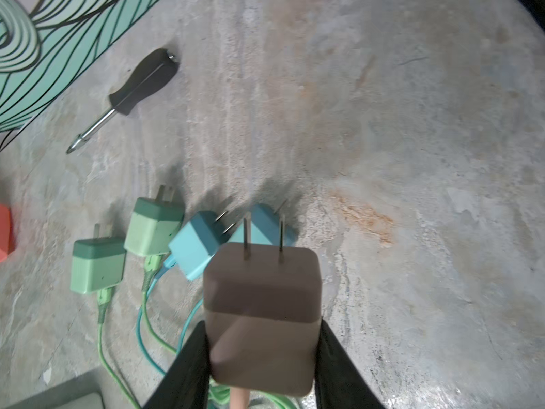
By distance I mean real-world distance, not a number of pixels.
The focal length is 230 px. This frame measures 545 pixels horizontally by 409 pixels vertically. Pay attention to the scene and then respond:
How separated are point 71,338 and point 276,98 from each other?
1.132 feet

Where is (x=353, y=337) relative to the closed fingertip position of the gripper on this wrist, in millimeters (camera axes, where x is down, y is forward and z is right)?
(46, 85, 67)

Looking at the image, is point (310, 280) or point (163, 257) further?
point (163, 257)

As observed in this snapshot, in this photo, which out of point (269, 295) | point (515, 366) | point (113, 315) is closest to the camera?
point (269, 295)

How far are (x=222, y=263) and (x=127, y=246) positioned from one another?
0.525 ft

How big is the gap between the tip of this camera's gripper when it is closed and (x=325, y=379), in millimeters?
30

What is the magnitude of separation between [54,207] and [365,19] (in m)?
0.399

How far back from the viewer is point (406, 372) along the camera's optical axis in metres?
0.170

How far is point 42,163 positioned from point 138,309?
0.780 ft

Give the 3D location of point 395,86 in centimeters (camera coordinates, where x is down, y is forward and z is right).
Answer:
(-8.6, 18.2, 9.5)

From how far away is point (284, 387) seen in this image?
0.079 meters

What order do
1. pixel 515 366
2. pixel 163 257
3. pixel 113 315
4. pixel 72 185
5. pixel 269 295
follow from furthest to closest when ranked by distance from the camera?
pixel 72 185
pixel 113 315
pixel 163 257
pixel 515 366
pixel 269 295

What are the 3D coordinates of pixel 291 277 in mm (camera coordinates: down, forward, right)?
(22, 75, 6)

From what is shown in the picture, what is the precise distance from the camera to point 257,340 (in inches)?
2.95

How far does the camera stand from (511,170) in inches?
6.30

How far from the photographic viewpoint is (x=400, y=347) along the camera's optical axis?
0.563 ft

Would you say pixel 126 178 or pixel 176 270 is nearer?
pixel 176 270

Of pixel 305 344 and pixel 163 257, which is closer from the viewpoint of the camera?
pixel 305 344

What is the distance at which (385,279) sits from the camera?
0.580ft

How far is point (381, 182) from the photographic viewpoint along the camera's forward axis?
0.593ft

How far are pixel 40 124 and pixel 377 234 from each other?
1.438 feet

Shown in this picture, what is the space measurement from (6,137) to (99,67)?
0.221 meters

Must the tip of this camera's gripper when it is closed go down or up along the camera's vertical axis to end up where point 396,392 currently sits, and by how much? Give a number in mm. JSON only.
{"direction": "down", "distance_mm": 77}

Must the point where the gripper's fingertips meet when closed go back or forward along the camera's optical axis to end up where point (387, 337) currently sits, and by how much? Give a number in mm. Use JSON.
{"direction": "forward", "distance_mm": 79}

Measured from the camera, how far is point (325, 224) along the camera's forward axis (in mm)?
190

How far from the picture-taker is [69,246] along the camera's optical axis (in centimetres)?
27.2

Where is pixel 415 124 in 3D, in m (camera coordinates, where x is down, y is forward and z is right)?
(-0.056, 0.177, 0.106)
